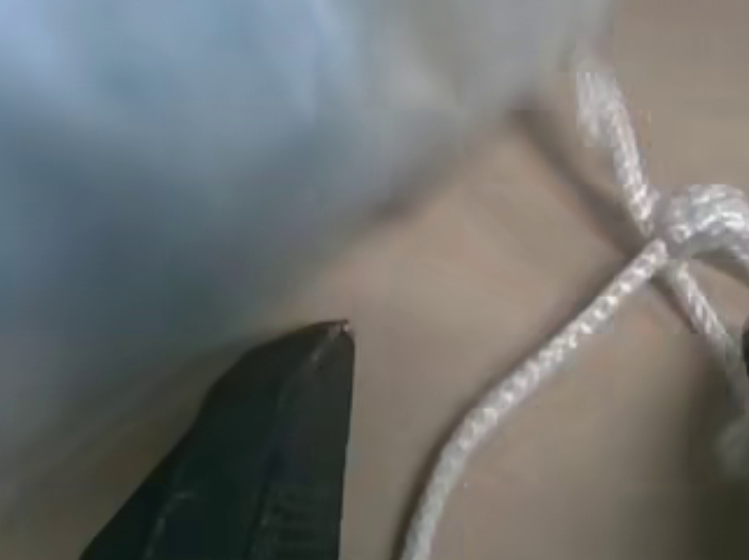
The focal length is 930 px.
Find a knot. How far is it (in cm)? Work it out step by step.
Location: (705, 215)
Opposite edges: (657, 230), (747, 206)
Size in the image = √((747 - 657)² + (230 - 206)²) = 93 px
True size ≈ 1.1 cm
Depth = focal length × true size / size in the image = 930 × 1.1 / 93 = 11.0 cm
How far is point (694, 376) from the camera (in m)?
0.105
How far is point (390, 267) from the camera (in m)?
0.108
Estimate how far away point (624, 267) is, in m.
0.109
